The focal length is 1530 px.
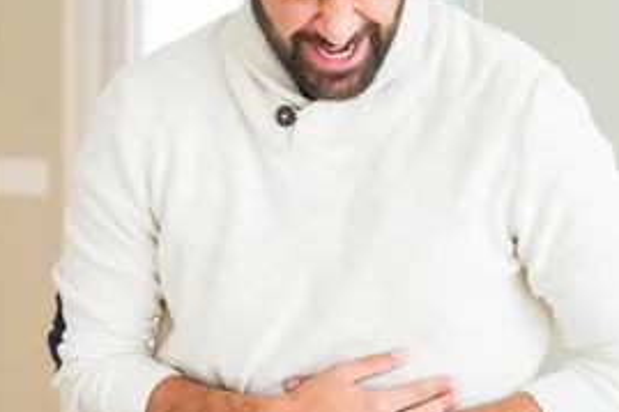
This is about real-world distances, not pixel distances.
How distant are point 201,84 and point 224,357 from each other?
0.33m

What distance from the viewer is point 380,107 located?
1734mm

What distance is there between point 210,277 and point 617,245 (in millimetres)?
450

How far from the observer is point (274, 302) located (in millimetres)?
1715

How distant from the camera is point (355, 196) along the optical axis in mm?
1723

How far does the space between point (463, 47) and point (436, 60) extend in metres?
0.04

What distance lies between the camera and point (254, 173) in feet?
5.77

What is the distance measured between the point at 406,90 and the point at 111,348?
0.45 m

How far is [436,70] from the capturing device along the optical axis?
175 cm

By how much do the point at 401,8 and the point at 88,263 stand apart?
0.47 m

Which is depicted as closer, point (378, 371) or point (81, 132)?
point (378, 371)

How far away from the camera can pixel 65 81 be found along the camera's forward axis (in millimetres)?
4108

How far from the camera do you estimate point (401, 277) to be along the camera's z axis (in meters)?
1.68

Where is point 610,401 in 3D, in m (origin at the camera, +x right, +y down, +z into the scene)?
(0.32, 0.21, 1.67)

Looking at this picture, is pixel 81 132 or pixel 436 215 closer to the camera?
pixel 436 215

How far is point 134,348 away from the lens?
71.4 inches

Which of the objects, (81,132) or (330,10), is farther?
(81,132)

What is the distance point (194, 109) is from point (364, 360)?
0.39 meters

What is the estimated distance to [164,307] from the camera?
1849 mm

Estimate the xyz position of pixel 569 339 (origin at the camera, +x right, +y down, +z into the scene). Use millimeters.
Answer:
(285, 147, 1720)

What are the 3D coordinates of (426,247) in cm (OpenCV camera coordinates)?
(13, 4, 168)
